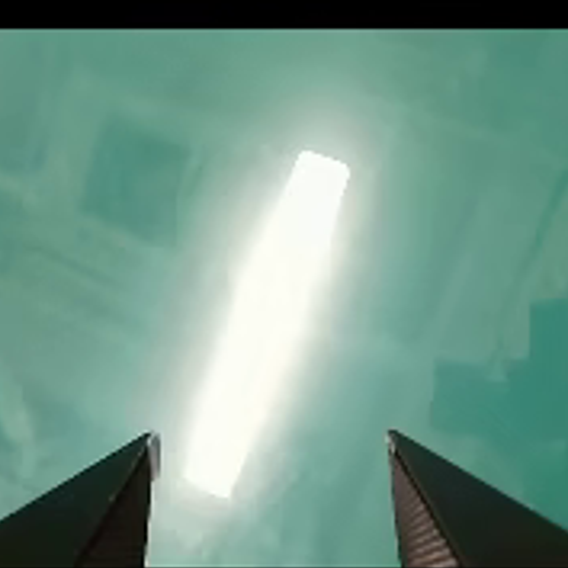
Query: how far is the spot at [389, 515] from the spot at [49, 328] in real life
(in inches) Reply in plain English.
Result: Straight-line distance, the spot at [49, 328] to the spot at [389, 515]: 8.4 inches.
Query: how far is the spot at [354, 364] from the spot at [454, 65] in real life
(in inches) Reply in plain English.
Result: Straight-line distance, the spot at [454, 65] to the spot at [354, 364]: 5.8 inches.
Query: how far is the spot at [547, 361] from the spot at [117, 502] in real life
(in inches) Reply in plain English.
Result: Straight-line distance, the spot at [117, 502] to the spot at [547, 361]: 10.0 inches.
